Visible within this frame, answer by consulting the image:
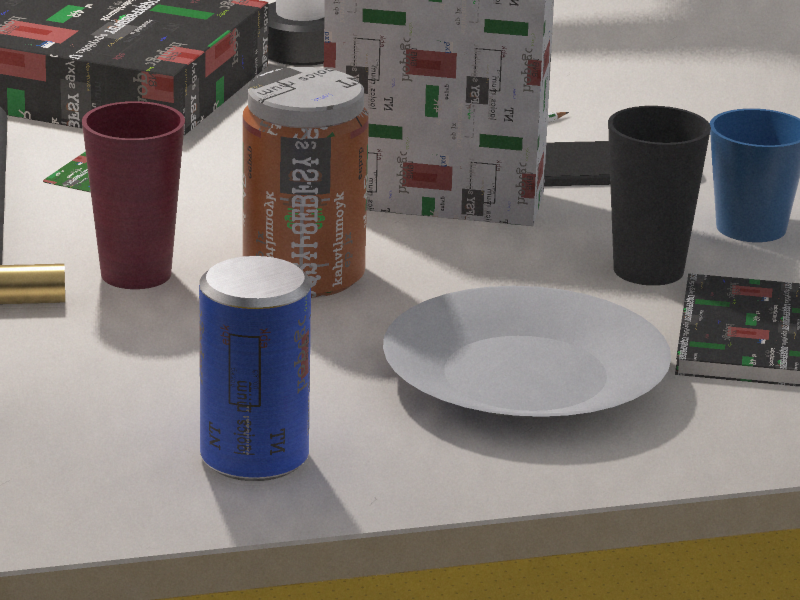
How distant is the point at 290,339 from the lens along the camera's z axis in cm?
159.5

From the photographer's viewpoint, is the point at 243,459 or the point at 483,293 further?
the point at 483,293

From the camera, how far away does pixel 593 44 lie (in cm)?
232.0

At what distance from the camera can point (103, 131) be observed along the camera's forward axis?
1862 mm

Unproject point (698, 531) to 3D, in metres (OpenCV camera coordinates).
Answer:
(0.180, 0.139, 1.637)

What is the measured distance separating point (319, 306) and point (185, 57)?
0.340 metres

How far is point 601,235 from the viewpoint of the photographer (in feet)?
6.451

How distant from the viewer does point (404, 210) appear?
1.989 meters

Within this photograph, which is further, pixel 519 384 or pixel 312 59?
pixel 312 59

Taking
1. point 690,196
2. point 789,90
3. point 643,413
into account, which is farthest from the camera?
point 789,90

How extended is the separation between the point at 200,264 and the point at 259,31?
0.372 metres

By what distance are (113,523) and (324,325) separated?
0.949 ft

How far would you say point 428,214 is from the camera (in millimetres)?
1987

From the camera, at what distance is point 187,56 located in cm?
210.9

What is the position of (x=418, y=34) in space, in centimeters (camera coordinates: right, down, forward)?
(1.3, -18.8, 192.8)

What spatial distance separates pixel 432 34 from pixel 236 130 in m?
0.257

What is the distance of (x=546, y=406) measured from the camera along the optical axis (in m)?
1.719

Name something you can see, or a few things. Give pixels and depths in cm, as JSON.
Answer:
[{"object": "plate", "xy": [527, 351], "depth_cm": 178.8}, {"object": "cup", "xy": [654, 189], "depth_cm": 185.3}]
